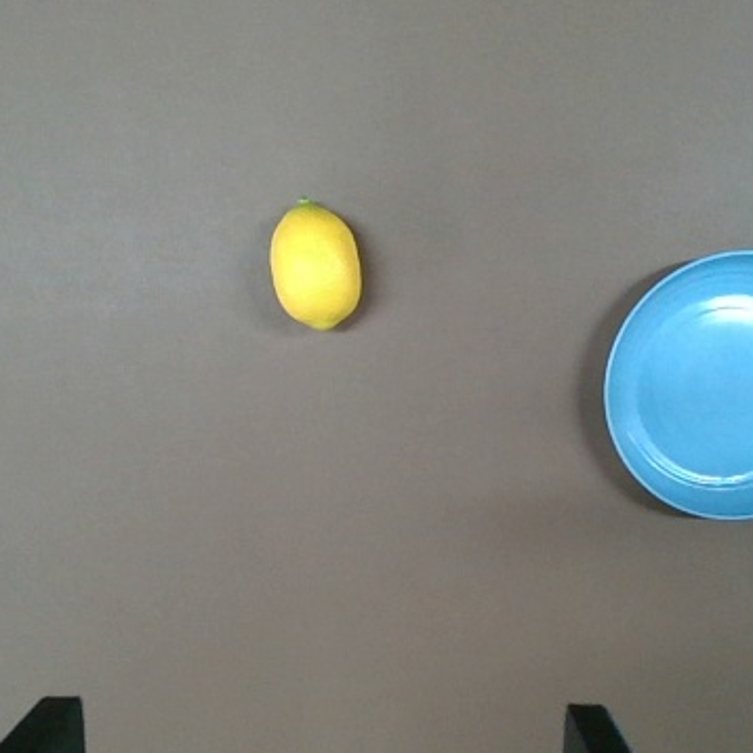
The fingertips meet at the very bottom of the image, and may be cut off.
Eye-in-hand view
(1) Which way must you shift to be aligned with the lemon: left or right?
Solution: That's left.
(2) Looking down the gripper's axis, how far ahead of the tips is the lemon? Answer in meters.
Solution: Around 0.399 meters to go.
(3) What up/down adjustment of the end effector, in its own frame, centers it on the lemon? Answer in meters.
Solution: Go 0.144 meters up.
